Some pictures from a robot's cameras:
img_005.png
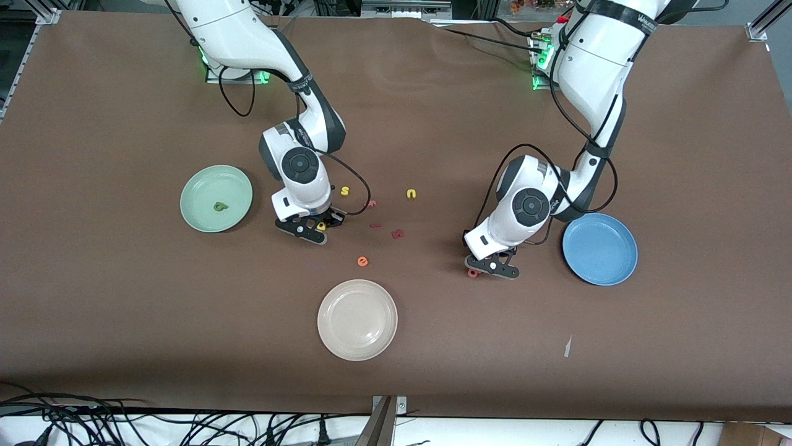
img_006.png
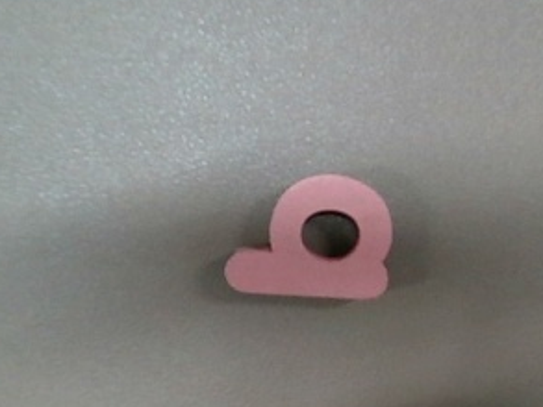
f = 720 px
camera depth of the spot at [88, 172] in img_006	0.153 m
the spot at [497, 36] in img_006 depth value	0.149 m
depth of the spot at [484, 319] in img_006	0.152 m
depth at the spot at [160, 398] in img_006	0.154 m
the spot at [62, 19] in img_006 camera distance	0.152 m
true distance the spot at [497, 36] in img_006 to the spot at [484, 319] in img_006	0.061 m
